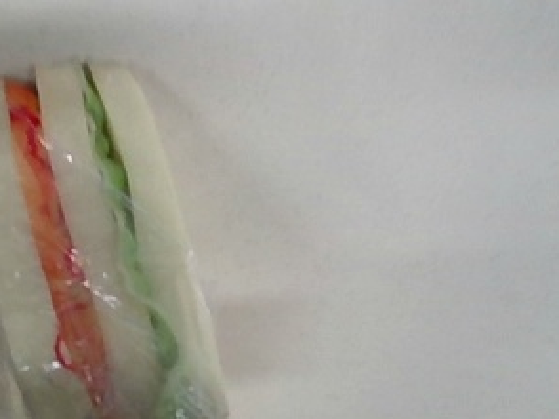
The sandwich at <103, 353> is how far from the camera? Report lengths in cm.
Its depth is about 16.1cm.
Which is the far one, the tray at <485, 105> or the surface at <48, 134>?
It would be the tray at <485, 105>.
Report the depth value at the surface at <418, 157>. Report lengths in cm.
Roughly 23.7cm.
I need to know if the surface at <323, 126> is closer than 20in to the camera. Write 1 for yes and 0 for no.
1
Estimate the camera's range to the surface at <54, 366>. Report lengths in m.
Somewhere near 0.158m.
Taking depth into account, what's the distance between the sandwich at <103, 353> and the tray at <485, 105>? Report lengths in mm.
Just about 142mm.
